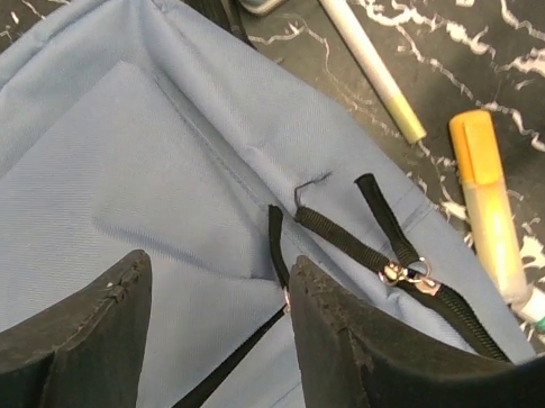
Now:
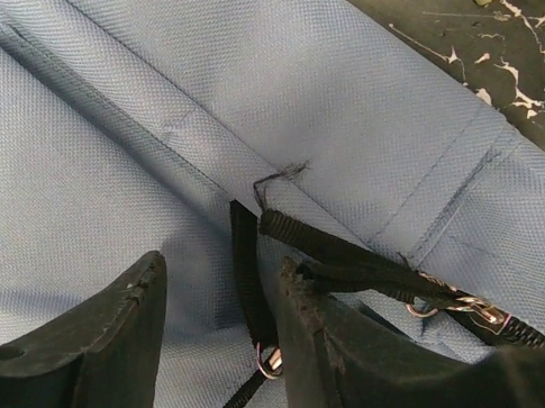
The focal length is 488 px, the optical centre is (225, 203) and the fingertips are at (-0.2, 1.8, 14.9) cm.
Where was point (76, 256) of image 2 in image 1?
[167, 215]
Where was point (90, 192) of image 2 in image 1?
[187, 176]
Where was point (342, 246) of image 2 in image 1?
[345, 232]
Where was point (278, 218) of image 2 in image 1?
[308, 212]
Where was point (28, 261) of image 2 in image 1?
[134, 210]
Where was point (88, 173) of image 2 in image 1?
[189, 164]
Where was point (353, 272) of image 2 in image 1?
[352, 246]
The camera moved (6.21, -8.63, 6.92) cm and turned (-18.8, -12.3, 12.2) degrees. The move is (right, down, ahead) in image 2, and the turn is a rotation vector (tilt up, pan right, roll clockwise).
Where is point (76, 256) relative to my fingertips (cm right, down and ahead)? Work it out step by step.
In image 1: (167, 215)
Lens distortion: small
Corrected for the turn = (167, 215) rotated by (18.8, 12.3, -12.2) degrees = (258, 52)
Shift in y = 52 - 256 = -204 px
Pixels from centre = 52 - 203 = -151 px
Depth = (focal length * move down - pixels from centre * move ahead) / shift = (488 * (-8.63) - (-151) * 6.92) / (-204) = (-4211.44 - (-1044.92)) / (-204) = -3166.52 / (-204) = 15.5 cm
Right of the camera = (x - centre x) * depth / focal length = (76 - 225) * 15.5 / 488 = -4.7 cm
Down from the camera = (y - centre y) * depth / focal length = (256 - 203) * 15.5 / 488 = 1.7 cm
From the fingertips = (right, down, depth) - fingertips = (-4.7, 1.7, 15.5) - (-0.2, 1.8, 14.9) = (-4.5, -0.1, 0.6) cm
Between the fingers? maybe
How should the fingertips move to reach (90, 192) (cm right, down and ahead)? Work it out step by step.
In image 1: (187, 176)
Lens distortion: small
Corrected for the turn = (187, 176) rotated by (18.8, 12.3, -12.2) degrees = (270, 4)
Shift in y = 4 - 192 = -188 px
Pixels from centre = 4 - 203 = -199 px
Depth = (focal length * move down - pixels from centre * move ahead) / shift = (488 * (-8.63) - (-199) * 6.92) / (-188) = (-4211.44 - (-1377.08)) / (-188) = -2834.36 / (-188) = 15.1 cm
Right of the camera = (x - centre x) * depth / focal length = (90 - 225) * 15.1 / 488 = -4.2 cm
Down from the camera = (y - centre y) * depth / focal length = (192 - 203) * 15.1 / 488 = -0.3 cm
From the fingertips = (right, down, depth) - fingertips = (-4.2, -0.3, 15.1) - (-0.2, 1.8, 14.9) = (-4.0, -2.1, 0.2) cm
Between the fingers? no
